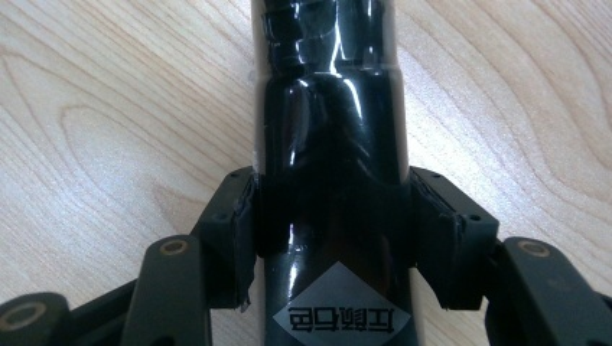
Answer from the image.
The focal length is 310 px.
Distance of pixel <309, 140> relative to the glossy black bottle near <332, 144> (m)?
0.005 meters
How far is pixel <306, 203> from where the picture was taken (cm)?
7.2 centimeters
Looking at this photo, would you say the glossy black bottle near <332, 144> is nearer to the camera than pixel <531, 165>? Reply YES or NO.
YES
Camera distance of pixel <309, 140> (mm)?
71 millimeters
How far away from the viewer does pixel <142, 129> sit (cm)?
10.9 centimeters
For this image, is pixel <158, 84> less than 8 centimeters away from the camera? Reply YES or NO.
NO
